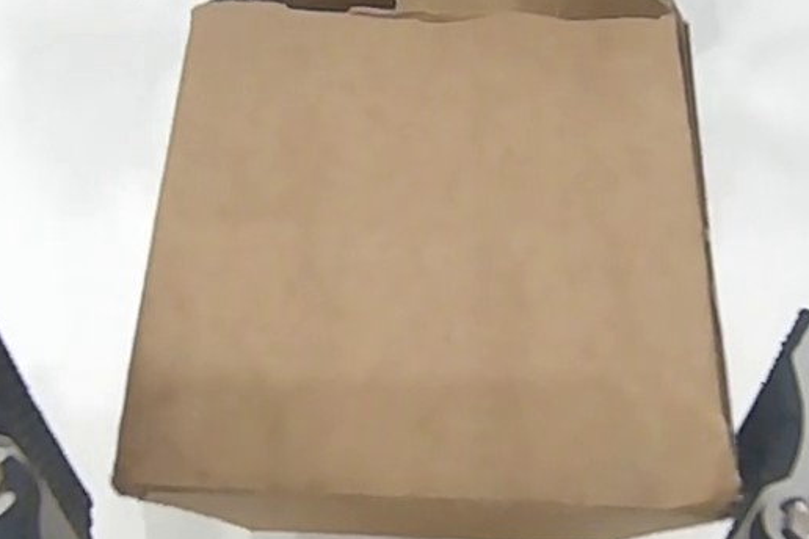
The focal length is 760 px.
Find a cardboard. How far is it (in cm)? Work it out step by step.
Pixel: (427, 301)
Edges: (159, 206), (705, 231)
Size in pixels = sqrt((705 - 159)^2 + (231 - 206)^2) = 547 px
Physical size ≈ 7.8 cm
Distance from the camera = focal length * physical size / size in pixels = 760 * 7.8 / 547 = 10.8 cm
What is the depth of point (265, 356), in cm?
10.1
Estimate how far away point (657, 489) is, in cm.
9.1
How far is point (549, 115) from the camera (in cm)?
11.2
